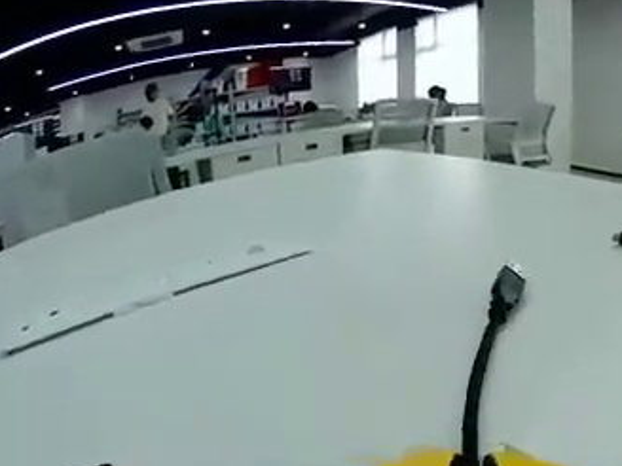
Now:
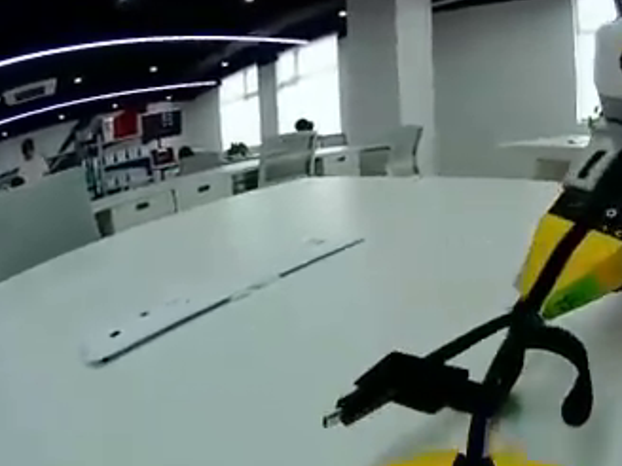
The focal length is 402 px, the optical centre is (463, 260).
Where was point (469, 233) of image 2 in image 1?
[431, 268]
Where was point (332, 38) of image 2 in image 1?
[472, 8]
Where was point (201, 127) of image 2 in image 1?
[337, 85]
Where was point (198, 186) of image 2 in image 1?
[305, 144]
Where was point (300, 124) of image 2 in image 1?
[433, 90]
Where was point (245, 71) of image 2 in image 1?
[384, 33]
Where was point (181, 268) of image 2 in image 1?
[142, 254]
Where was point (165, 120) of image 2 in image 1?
[294, 75]
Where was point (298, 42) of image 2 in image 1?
[436, 9]
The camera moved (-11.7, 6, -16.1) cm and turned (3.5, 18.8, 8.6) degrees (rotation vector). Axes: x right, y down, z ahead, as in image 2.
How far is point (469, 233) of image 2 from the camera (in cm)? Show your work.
Same point in image 1: (431, 268)
Lens distortion: small
Corrected for the turn = (431, 268) rotated by (-3.5, -18.8, -8.6) degrees = (293, 310)
Shift in x = 293 - 469 = -176 px
Pixels from centre = 293 - 463 = -170 px
Depth = (focal length * move right - pixels from centre * move ahead) / shift = (402 * (-11.7) - (-170) * (-16.1)) / (-176) = (-4703.4 - 2737) / (-176) = -7440.4 / (-176) = 42.3 cm
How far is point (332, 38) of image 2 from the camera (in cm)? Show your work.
Same point in image 1: (472, 8)
Lens distortion: too large to triangulate
Estimated depth ~ 522.8 cm
